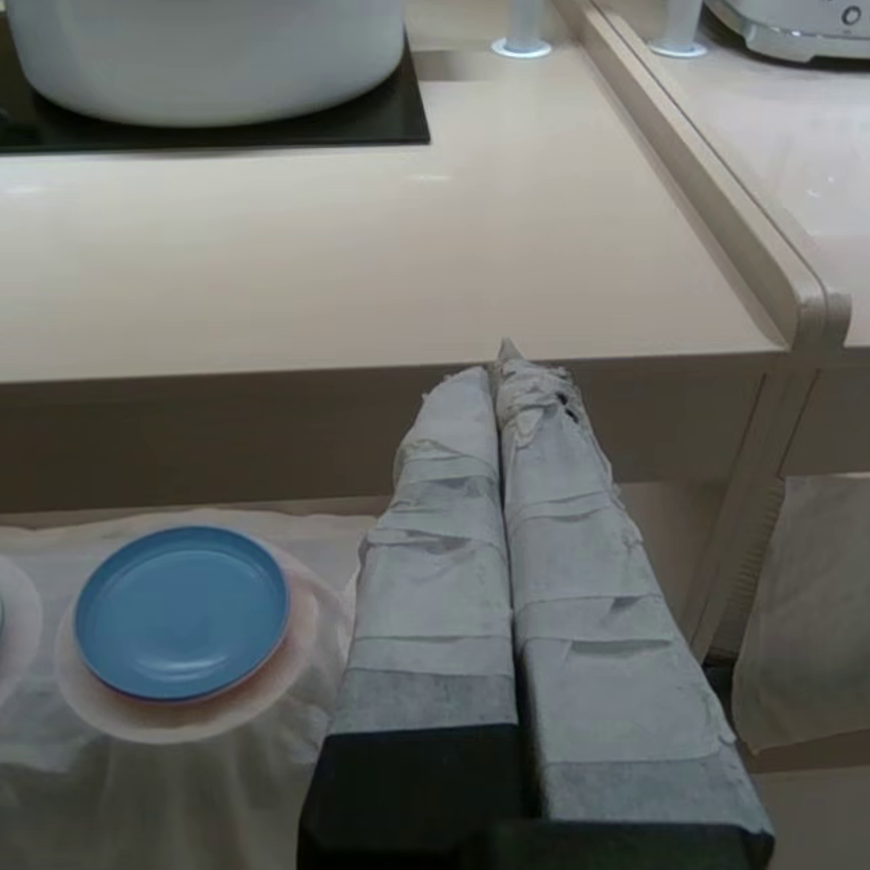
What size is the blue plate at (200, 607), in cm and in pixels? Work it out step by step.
True size ≈ 19.2 cm
Opposite edges: (80, 647), (284, 580)
Apparent size = √((284 − 80)² + (647 − 580)²) = 215 px
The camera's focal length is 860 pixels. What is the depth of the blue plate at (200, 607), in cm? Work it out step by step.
Distance from the camera = focal length × true size / apparent size = 860 × 19.2 / 215 = 76.8 cm
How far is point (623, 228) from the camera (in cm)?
54.0
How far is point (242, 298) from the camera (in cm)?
47.5
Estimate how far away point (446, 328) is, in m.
0.454
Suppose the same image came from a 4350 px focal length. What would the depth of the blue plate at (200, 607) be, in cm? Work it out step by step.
Distance from the camera = focal length × true size / apparent size = 4350 × 19.2 / 215 = 388.5 cm
